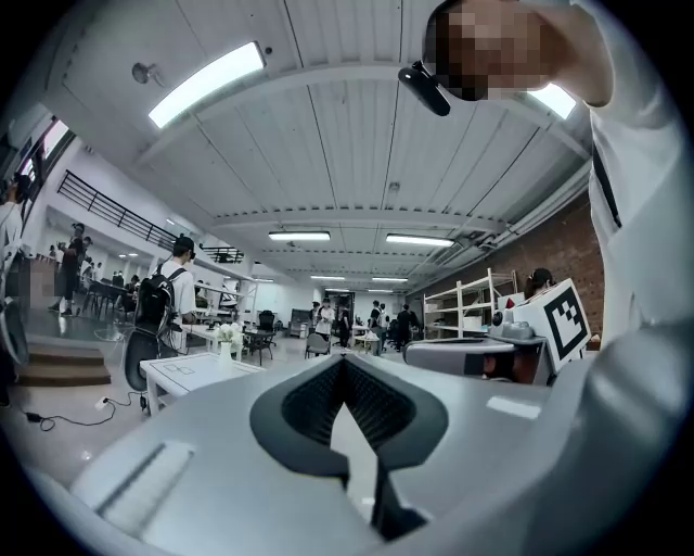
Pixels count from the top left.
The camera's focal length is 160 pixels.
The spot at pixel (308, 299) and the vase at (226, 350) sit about 4.72 m from each other.
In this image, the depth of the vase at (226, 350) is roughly 0.76 m.
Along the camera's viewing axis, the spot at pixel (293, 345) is 5.12 m out.
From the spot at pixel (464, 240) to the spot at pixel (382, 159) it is 2.59 m.
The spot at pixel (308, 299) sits 5.44 m from the camera.
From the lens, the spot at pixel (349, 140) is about 1.45 m away.
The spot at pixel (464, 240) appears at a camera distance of 2.97 m.
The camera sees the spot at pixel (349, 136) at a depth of 1.40 m.
